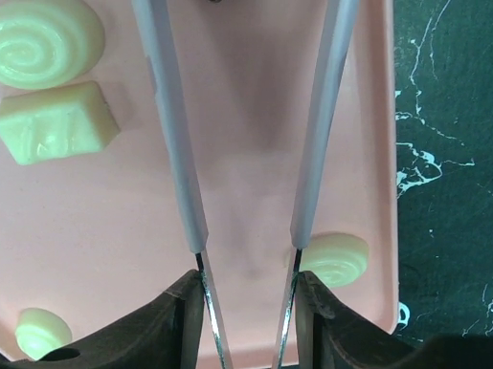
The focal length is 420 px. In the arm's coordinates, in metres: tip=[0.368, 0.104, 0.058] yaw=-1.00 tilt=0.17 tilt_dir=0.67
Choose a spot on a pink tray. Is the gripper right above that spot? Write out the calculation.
Pink tray: at (50, 235)
Where the gripper would land: (251, 210)
Gap right in the picture ≈ -0.092 m
Gap up in the picture ≈ -0.014 m
Picture right, in the arm's axes = (cos(yaw), sin(yaw)) = (cos(-1.00), sin(-1.00)) = (0.540, -0.841)
Picture up, in the arm's axes = (-sin(yaw), cos(yaw)) = (0.841, 0.540)
Move = gap right · picture right + gap up · picture up = -0.092 · (0.540, -0.841) + (-0.014) · (0.841, 0.540) = (-0.061, 0.070) m
Target = tip + move = (0.368, 0.104) + (-0.061, 0.070) = (0.307, 0.174) m
Distance to move = √((-0.061)² + 0.070²) = 0.093 m
Lined up (within 0.02 m)? 0.093 ≥ 0.02, so no
